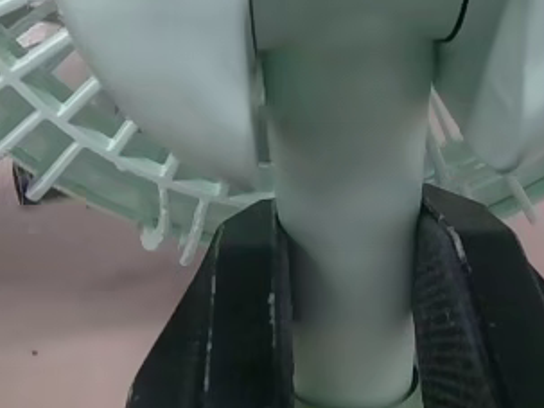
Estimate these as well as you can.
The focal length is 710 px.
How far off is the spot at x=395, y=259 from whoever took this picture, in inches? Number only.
3.4
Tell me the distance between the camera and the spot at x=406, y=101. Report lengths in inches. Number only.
2.8
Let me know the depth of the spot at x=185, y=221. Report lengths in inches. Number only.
4.1
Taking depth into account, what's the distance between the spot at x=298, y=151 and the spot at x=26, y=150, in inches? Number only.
1.7
